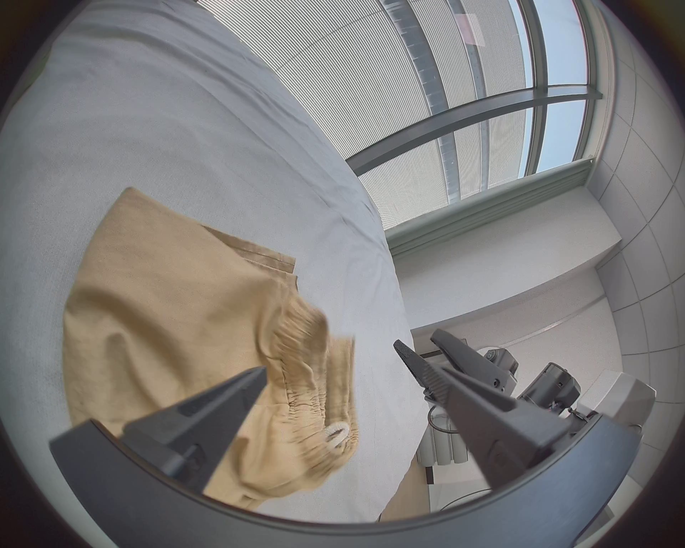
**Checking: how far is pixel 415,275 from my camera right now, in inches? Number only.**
72.6

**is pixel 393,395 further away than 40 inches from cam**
no

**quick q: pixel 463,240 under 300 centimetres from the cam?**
yes

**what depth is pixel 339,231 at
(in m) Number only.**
0.501

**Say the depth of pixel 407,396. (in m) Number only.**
0.522

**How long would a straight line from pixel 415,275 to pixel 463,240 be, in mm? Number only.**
622

